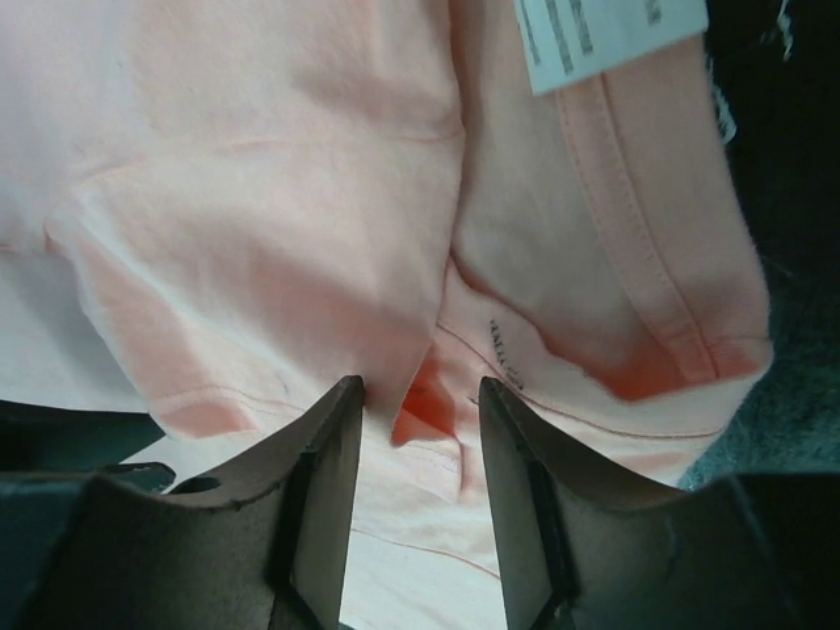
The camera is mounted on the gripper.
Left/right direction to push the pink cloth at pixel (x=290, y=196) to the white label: right.
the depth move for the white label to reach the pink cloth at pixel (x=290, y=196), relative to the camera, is farther
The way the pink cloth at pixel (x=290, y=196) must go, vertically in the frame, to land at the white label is up.
